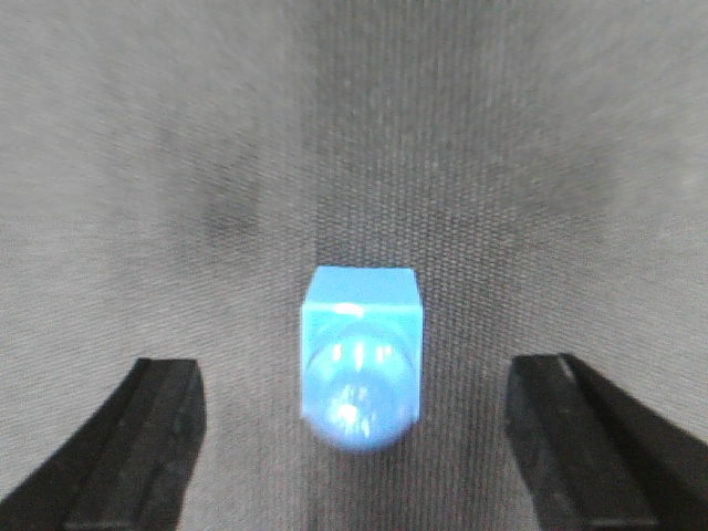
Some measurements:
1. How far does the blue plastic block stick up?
Its top is 53 mm up.
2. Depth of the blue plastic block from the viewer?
The blue plastic block sits about 122 mm away.
